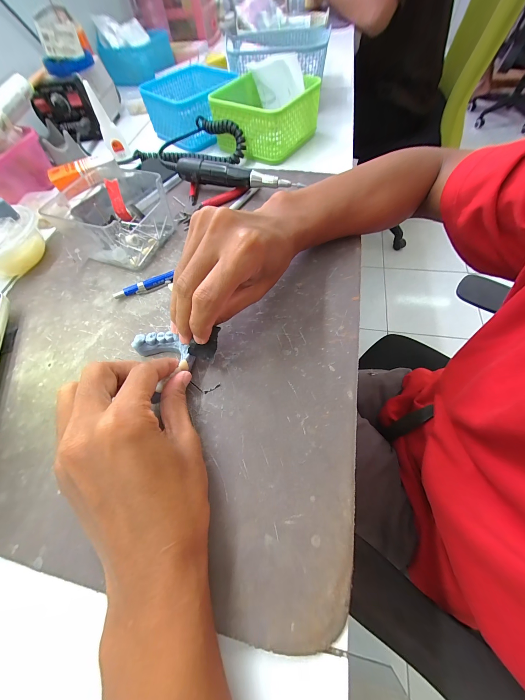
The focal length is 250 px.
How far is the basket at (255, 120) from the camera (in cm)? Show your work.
Edges: (209, 105), (319, 105)
Physical span ≈ 17.3 cm
Span in the image = 319 - 209 = 110 px
Distance = focal length × physical span / span in the image = 250 × 17.3 / 110 = 39.3 cm
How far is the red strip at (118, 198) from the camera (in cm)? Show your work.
Edges: (109, 180), (126, 222)
Physical span ≈ 5.4 cm
Span in the image = √((126 - 109)² + (222 - 180)²) = 45 px
Distance = focal length × physical span / span in the image = 250 × 5.4 / 45 = 30.0 cm
